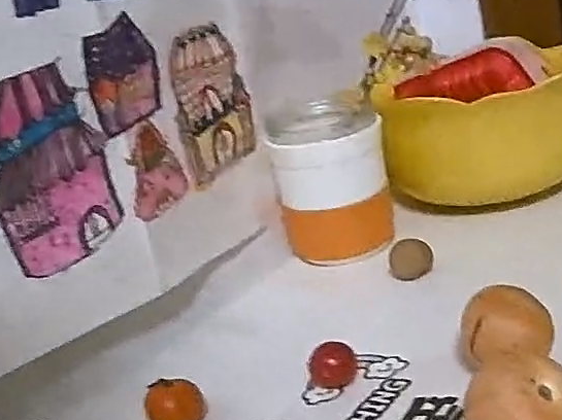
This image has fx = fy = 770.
**After the wrist spins the camera half a turn around its viewing axis, where would the orange-and-white jar be relative to the small orange near [178, 406]: left or right?**
Left.

**Would light from a torch held at the small orange near [178, 406] have to travel left or right across the picture to reach the orange-and-white jar?**
Right.

**Should someone behind the camera, looking the same way, grab the yellow bowl near [504, 145] with their left or right hand to avoid reaching across their body?**
Right.

